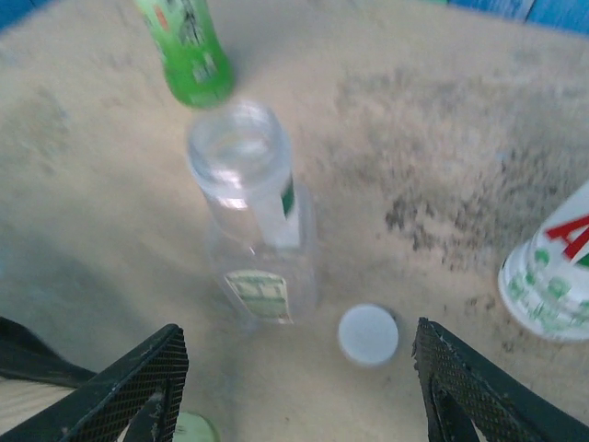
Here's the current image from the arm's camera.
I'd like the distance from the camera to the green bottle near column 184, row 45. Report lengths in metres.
The camera is 0.319 metres from the green bottle near column 184, row 45.
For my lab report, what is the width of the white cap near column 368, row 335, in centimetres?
Somewhere near 4.0 centimetres.
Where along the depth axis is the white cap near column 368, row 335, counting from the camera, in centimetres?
About 24.0 centimetres from the camera.
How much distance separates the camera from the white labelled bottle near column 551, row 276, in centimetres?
That's 19.4 centimetres.
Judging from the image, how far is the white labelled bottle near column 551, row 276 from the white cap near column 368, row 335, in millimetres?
Somewhere around 111 millimetres.
